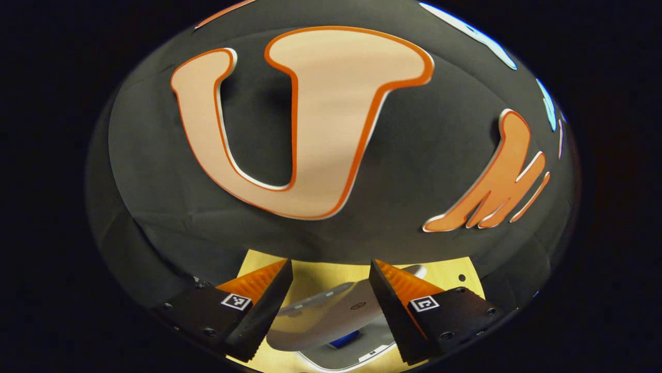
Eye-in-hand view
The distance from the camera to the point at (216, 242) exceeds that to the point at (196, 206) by 12.3 cm.
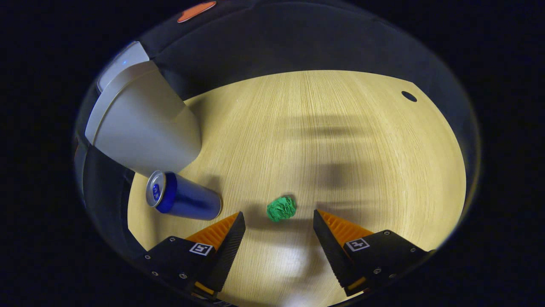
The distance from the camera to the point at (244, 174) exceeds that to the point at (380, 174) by 7.1 cm.
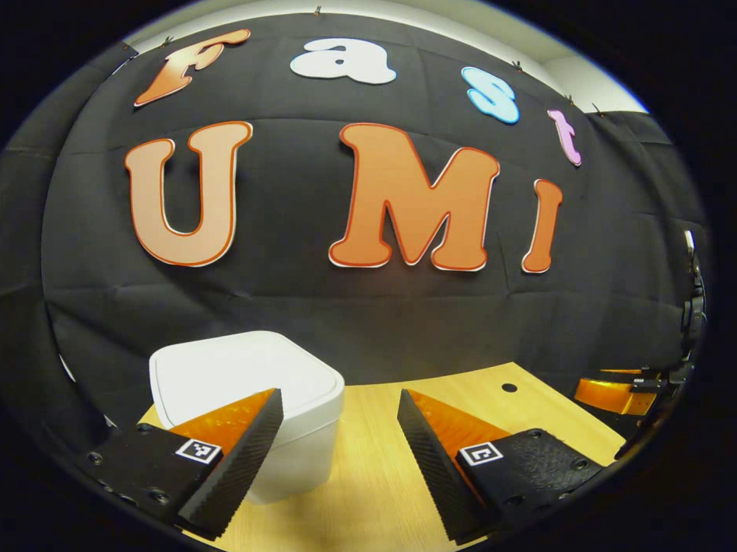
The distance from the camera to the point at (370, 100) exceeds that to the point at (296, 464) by 17.7 cm.
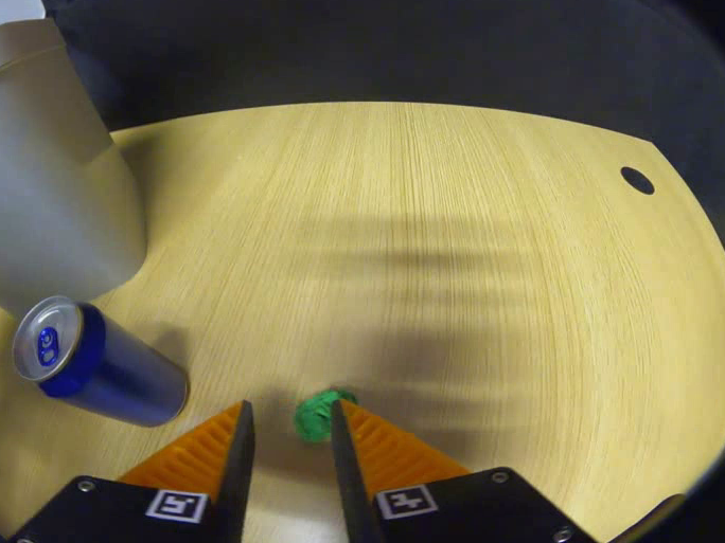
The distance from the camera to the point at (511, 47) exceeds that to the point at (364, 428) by 19.7 cm.
